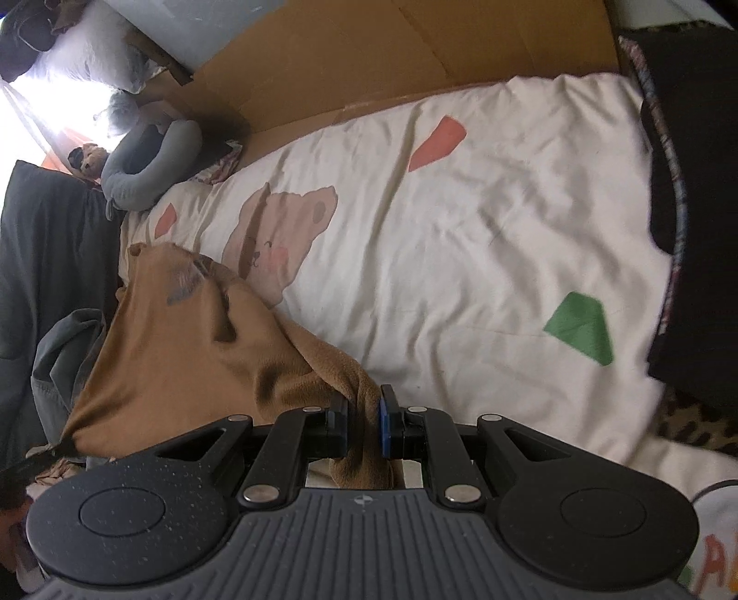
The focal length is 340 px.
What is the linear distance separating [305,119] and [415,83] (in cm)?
26.6

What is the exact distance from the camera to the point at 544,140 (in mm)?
250

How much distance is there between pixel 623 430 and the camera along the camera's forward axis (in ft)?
0.49

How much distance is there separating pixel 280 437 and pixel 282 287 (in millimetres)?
304

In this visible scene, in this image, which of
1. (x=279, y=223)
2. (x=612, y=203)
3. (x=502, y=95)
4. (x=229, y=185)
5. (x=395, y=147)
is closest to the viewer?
(x=612, y=203)

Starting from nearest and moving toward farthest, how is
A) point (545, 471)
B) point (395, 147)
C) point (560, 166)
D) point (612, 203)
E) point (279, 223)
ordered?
point (545, 471) < point (612, 203) < point (560, 166) < point (395, 147) < point (279, 223)

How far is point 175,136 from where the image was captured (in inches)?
23.92

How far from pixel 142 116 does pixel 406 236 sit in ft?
2.73

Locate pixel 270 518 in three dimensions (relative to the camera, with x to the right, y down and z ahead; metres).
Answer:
(-0.016, 0.035, 0.050)

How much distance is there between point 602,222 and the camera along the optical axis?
20.3cm

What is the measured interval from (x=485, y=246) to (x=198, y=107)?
2.438 ft

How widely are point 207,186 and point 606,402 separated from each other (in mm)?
723

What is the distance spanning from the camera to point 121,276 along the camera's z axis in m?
0.70

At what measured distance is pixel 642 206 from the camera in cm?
18.4

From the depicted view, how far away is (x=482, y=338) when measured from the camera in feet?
0.76

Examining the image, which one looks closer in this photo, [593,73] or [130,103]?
[593,73]

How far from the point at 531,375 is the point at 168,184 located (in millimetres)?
746

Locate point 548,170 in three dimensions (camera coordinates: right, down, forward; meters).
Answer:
(0.154, -0.121, 0.242)

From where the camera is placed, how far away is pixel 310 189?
0.42 meters

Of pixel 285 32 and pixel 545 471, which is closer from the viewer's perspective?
pixel 545 471

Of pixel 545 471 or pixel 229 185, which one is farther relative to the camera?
pixel 229 185

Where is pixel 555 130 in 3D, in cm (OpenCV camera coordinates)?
(17.2, -16.7, 24.5)

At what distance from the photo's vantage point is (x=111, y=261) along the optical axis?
68.2cm
